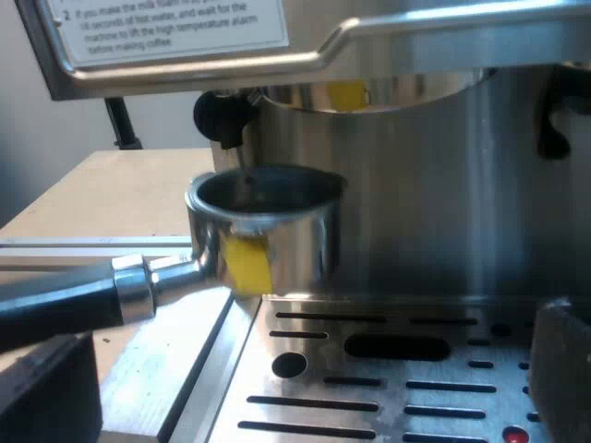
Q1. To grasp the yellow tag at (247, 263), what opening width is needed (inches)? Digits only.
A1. 0.7

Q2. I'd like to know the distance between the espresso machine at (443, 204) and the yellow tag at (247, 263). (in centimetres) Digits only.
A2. 13.5

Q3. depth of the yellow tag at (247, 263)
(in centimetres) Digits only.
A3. 20.6

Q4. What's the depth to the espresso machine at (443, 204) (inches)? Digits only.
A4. 11.8

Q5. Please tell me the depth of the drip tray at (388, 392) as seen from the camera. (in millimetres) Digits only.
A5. 277

